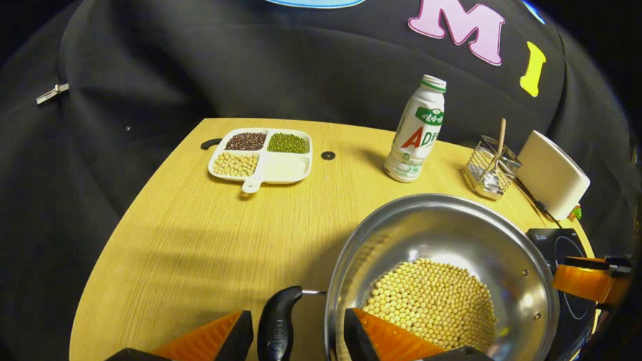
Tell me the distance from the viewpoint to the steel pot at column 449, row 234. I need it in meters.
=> 0.240 m
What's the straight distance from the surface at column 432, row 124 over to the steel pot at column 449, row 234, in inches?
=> 7.1 in
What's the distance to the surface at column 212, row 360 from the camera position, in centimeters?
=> 6.2 cm
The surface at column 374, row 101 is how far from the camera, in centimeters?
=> 59.0 cm
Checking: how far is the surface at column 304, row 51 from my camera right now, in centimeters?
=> 47.6 cm
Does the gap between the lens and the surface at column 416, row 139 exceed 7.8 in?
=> Yes
